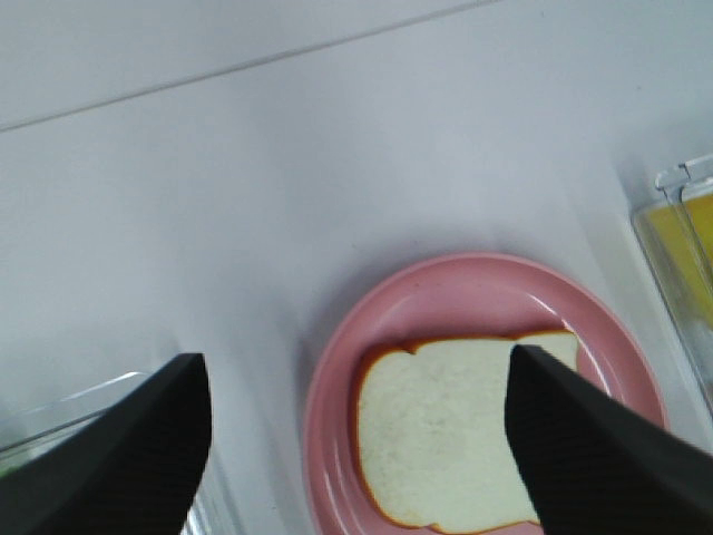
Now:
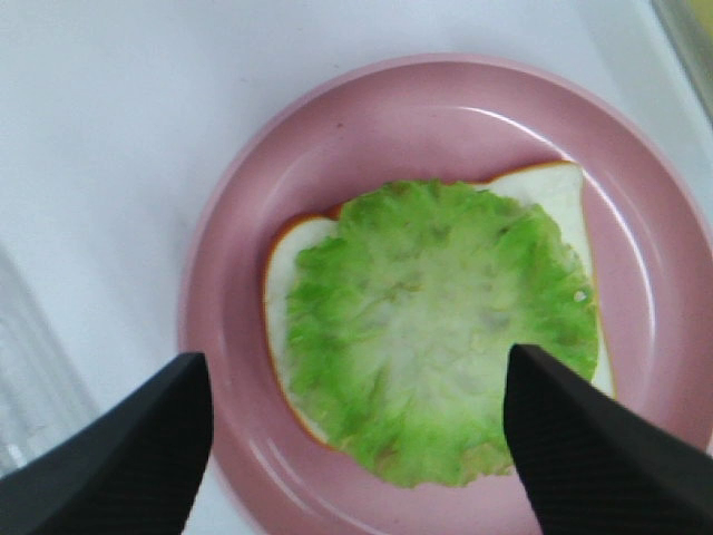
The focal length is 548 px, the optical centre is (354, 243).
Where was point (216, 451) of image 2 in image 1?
[316, 511]
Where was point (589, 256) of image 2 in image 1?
hidden
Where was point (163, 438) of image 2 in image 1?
on the gripper
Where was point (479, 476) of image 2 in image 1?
out of view
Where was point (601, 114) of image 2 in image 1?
[593, 304]
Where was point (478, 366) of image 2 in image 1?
[500, 469]
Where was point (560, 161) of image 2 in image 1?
[563, 329]
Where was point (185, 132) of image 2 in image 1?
[311, 277]
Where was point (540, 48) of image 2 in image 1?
[553, 246]
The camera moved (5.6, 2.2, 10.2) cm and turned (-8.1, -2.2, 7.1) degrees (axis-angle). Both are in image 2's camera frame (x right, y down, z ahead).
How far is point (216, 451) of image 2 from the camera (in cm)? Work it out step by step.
In image 1: (316, 511)
Lens distortion: small
Corrected for the turn = (316, 511) rotated by (8.1, 2.2, -7.1) degrees = (365, 422)
Disparity in x = 365 - 216 = 149 px
Pixels from centre = 365 - 354 = 11 px
Depth = (focal length · move right - pixels from centre · move ahead) / disparity = (548 · 5.6 - 11 · 10.2) / 149 = (3068.8 - 112.2) / 149 = 2956.6 / 149 = 19.8 cm
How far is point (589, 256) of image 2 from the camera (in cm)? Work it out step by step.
In image 1: hidden, so can't triangulate
Estimated depth ≈ 21.5 cm
